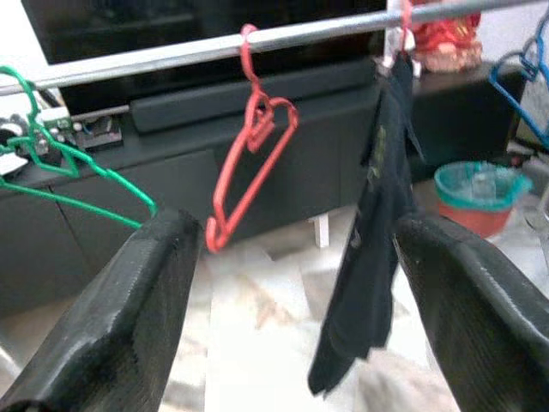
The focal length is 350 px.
[request] I'd like the distance from the camera to point 298,284. Tell me briefly.
[reply] Depth: 1153mm.
[request] I'm trying to figure out if point 383,146 or point 407,225 is closer to the camera. Which? Tell me briefly.
[reply] Point 407,225 is closer to the camera.
[request] What is the distance between the camera and point 63,265? Tell me briefly.
[reply] It's roughly 866mm from the lens.
[request] For the log: distance between point 383,146 and point 407,225? Tell me briefly.
[reply] It's about 331mm.
[request] How far is point 268,121 from where the picture was taken? Tell me briefly.
[reply] Point 268,121 sits about 458mm away.
